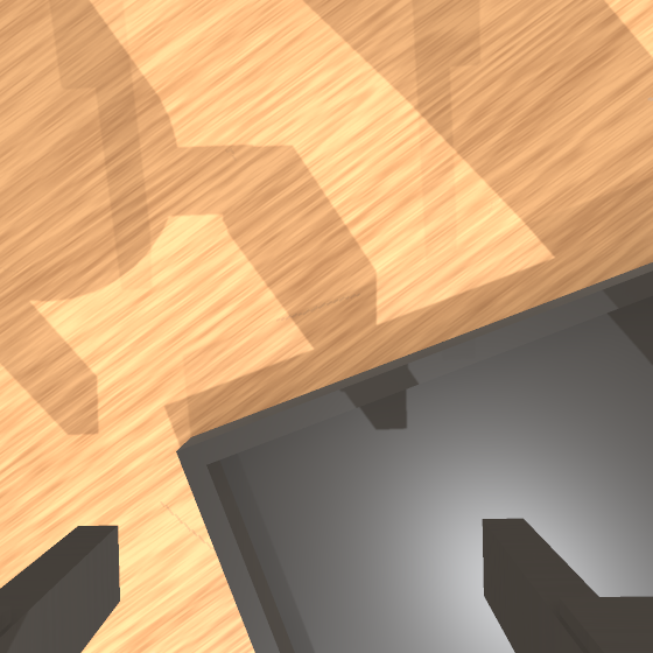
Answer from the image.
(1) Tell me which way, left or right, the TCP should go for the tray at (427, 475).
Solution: right
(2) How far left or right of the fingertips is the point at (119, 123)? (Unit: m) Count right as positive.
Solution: -0.069
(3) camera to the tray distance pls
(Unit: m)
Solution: 0.181
